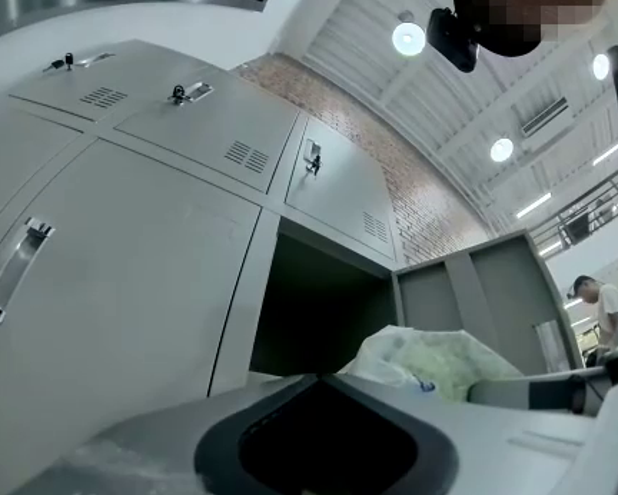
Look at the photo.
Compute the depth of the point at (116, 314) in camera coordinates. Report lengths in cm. 14.2 cm
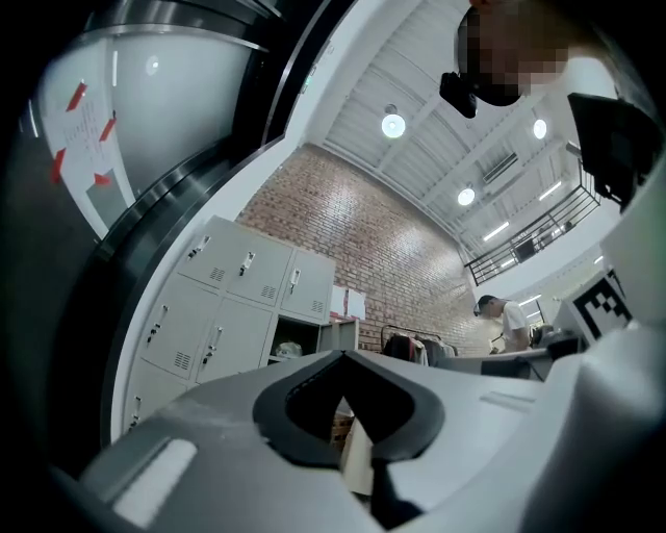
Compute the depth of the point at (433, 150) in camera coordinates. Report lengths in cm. 301.4 cm
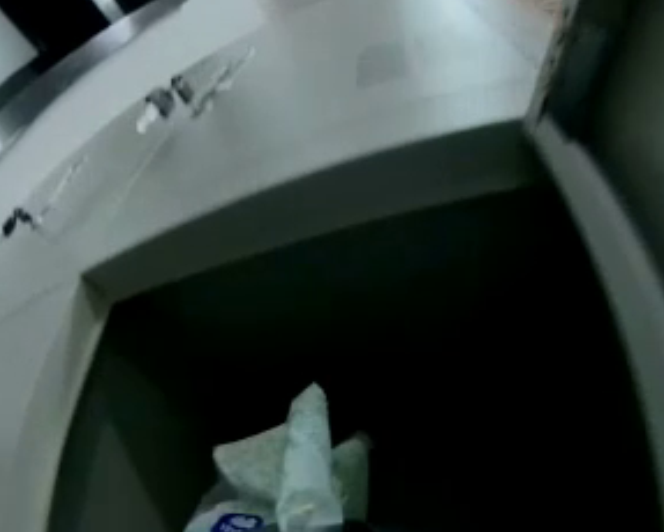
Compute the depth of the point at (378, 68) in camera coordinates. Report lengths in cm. 19.1 cm
